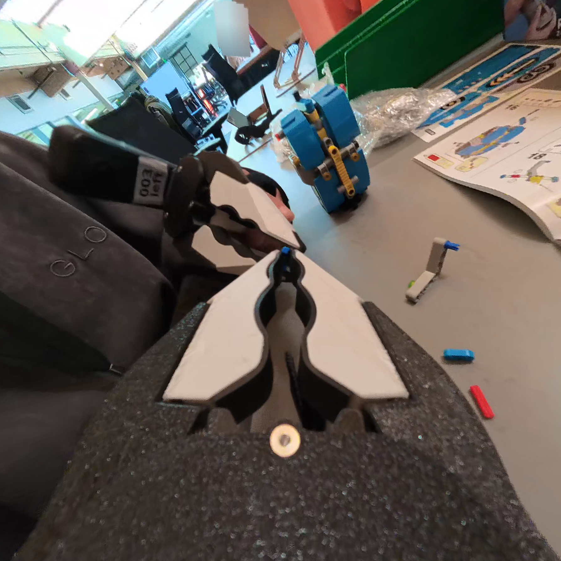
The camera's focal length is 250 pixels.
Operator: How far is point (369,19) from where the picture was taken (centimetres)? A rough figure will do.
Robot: Point (369,19) sits about 48 centimetres away.
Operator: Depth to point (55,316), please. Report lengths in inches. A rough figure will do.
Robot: 10 inches, roughly.
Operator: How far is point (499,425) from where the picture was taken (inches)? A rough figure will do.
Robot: 5 inches.
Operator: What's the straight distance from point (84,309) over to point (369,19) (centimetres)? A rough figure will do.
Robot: Somewhere around 69 centimetres.
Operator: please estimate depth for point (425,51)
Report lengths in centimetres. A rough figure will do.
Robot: Somewhere near 37 centimetres.
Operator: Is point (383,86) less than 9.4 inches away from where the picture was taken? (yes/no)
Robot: No.
